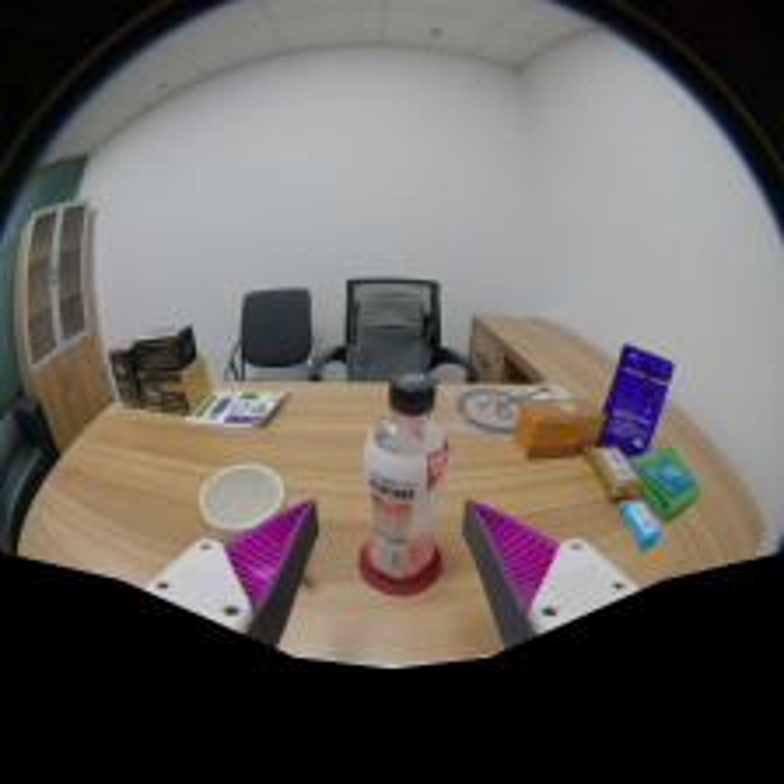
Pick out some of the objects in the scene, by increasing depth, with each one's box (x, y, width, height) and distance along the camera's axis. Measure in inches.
1. plastic bottle: [364, 374, 88, 207]; 7.7 in
2. red round coaster: [357, 546, 84, 49]; 10.4 in
3. white bowl: [200, 466, 84, 76]; 11.3 in
4. brown cardboard box: [584, 444, 60, 56]; 14.6 in
5. brown cardboard box: [511, 399, 95, 59]; 16.7 in
6. purple pouch: [598, 343, 78, 115]; 16.7 in
7. black box: [133, 326, 63, 45]; 18.4 in
8. brown cardboard box: [136, 357, 78, 59]; 19.8 in
9. black office chair: [312, 276, 168, 106]; 48.8 in
10. black office chair: [224, 287, 91, 95]; 55.7 in

